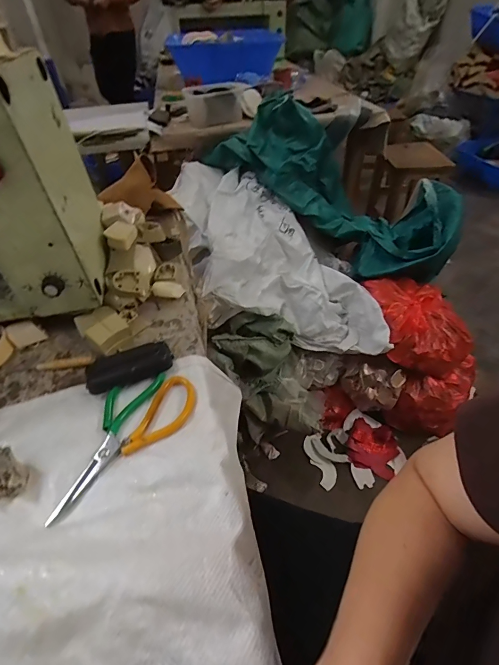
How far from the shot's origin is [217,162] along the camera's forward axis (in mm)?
1206

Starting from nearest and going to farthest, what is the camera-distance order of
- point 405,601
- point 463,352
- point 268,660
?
1. point 405,601
2. point 268,660
3. point 463,352

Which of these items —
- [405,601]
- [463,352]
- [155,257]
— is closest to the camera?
[405,601]

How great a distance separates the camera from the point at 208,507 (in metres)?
0.346

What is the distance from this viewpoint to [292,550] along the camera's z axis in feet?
1.482

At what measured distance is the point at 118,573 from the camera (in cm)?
29.5

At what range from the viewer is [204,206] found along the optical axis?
41.55 inches

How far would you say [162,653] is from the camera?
0.269 metres

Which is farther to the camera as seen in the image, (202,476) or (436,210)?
(436,210)

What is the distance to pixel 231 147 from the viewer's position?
3.573 ft

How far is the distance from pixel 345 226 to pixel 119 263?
2.929ft

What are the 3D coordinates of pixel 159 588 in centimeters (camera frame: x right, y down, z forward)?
(-7.2, 20.5, 28.7)

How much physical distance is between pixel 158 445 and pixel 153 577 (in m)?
0.129

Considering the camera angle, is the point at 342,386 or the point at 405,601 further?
the point at 342,386

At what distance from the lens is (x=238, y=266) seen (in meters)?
0.954

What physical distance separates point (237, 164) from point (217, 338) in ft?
2.060

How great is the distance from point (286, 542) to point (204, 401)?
0.693 feet

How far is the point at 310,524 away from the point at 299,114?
104.8 cm

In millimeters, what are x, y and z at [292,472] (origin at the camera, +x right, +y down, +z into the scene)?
(132, 430, 1099)

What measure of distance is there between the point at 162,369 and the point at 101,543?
0.201m

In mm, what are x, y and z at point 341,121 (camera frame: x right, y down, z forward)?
(315, -720, 1227)

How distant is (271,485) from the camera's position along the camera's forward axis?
1.067 m

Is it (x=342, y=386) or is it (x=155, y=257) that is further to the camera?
(x=342, y=386)
